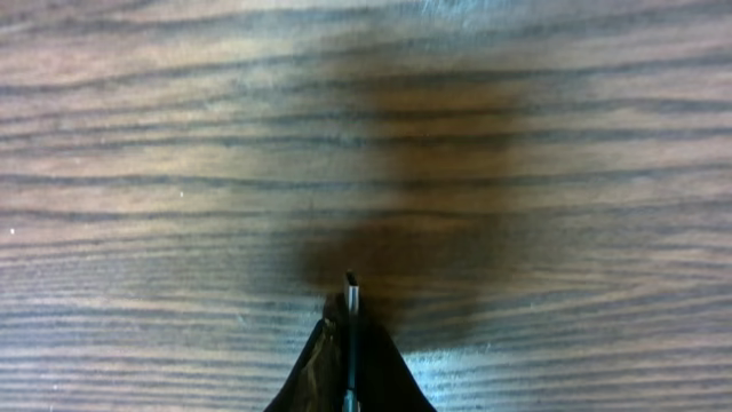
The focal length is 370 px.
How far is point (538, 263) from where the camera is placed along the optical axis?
0.284 ft

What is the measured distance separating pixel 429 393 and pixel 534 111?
7.7cm

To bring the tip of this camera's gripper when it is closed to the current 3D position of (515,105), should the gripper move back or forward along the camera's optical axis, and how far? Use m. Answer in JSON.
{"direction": "back", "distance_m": 0.018}

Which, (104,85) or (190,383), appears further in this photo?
(190,383)

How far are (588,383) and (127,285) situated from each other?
125 millimetres

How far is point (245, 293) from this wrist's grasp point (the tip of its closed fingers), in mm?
33

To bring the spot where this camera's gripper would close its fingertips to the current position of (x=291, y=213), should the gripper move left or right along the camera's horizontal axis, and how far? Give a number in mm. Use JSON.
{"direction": "left", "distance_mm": 17}

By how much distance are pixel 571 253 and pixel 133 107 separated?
10.8 centimetres

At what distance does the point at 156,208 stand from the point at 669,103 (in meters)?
0.118

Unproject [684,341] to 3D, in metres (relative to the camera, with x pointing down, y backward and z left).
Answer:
(0.033, -0.088, -0.077)

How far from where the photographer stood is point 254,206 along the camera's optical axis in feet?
0.297

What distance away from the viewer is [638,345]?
90mm

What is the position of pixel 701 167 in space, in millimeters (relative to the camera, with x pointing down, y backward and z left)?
(-8, -76, -70)

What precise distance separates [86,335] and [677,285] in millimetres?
157

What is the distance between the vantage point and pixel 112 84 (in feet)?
0.281

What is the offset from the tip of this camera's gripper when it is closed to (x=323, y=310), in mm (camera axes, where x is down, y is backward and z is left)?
(-7, -2, 10)

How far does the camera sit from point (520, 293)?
0.292ft

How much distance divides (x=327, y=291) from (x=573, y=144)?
66mm

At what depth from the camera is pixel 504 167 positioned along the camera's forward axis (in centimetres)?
8.1

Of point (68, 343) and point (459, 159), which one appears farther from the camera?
point (68, 343)

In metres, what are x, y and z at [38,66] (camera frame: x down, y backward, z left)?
(-0.032, -0.086, 0.076)

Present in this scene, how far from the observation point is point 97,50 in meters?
0.084

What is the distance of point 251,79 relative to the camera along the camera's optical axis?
82 millimetres

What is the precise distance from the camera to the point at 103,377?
0.113m
